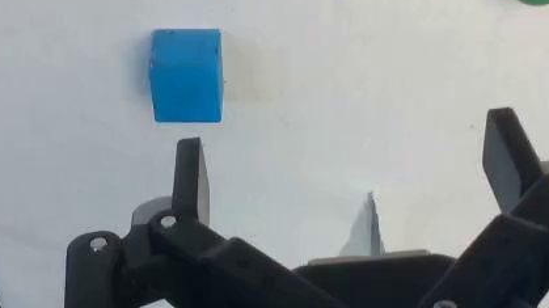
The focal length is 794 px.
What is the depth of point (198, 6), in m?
0.580
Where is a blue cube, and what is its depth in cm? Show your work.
Pixel: (184, 75)
Edge pixels: (186, 29), (186, 122)
Apparent size = 122 - 29 = 93 px
Real size ≈ 6.8 cm
Distance = focal length * real size / apparent size = 794 * 6.8 / 93 = 58.1 cm
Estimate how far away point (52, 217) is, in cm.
73.7
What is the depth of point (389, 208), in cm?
71.6
